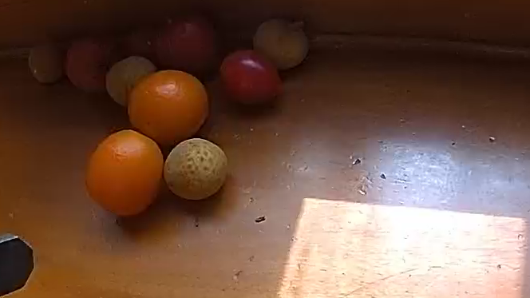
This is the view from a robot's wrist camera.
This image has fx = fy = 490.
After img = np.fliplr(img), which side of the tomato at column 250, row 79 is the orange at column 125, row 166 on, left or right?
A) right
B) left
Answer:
A
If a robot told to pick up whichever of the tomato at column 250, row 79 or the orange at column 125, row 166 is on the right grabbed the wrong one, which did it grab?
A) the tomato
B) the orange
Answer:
B
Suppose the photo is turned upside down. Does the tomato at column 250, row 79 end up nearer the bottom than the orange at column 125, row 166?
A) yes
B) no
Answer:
A
